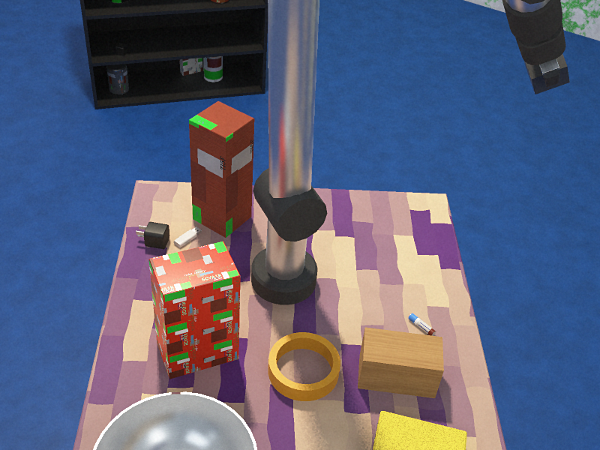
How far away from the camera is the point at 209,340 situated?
38.46 inches

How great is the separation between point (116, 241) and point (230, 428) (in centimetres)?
152.1

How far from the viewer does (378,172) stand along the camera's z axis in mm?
2676

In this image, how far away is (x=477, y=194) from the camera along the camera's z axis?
2620mm

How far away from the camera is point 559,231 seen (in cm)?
250.7

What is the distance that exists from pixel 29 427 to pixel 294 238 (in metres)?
1.151

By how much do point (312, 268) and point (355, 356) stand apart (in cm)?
15.0

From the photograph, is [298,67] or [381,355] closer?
[298,67]

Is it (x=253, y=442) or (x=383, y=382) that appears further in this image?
(x=383, y=382)

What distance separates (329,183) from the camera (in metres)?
2.612

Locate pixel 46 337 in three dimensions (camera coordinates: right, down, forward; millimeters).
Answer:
(-685, 303, 2049)

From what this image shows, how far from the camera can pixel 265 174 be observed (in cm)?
102.6

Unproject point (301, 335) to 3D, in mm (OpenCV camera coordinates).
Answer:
(2, 151, 1037)

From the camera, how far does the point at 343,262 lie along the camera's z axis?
1.180 meters

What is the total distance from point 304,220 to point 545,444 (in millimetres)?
1220

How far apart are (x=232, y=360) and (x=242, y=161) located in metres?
0.300

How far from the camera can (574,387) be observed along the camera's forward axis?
6.701 ft

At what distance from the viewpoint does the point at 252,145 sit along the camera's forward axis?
1141 millimetres

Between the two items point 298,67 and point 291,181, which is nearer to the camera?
point 298,67

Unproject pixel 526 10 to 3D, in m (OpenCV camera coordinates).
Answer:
(0.270, -0.254, 0.902)

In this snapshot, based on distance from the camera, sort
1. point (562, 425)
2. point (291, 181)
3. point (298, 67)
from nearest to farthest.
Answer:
point (298, 67) → point (291, 181) → point (562, 425)

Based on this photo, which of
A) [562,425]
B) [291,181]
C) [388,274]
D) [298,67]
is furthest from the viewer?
[562,425]

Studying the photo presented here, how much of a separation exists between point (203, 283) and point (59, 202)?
168.6 cm
